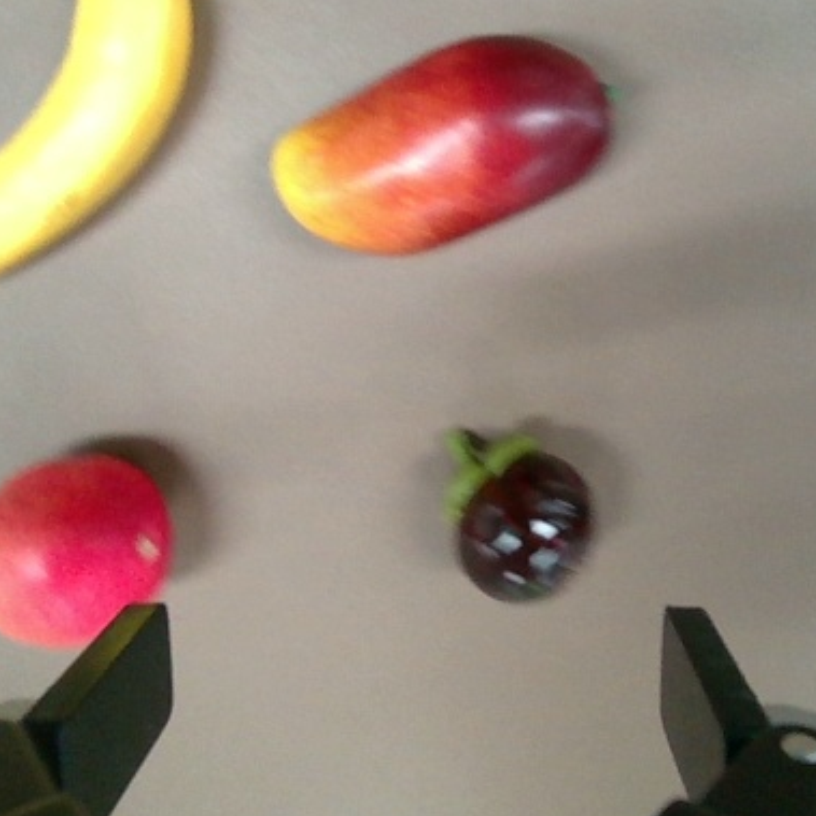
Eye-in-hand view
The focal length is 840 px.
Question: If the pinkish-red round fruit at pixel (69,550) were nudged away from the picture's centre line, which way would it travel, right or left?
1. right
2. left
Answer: 2. left

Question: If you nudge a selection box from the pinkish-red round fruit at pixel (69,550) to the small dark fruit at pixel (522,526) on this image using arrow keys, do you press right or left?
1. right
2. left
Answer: 1. right

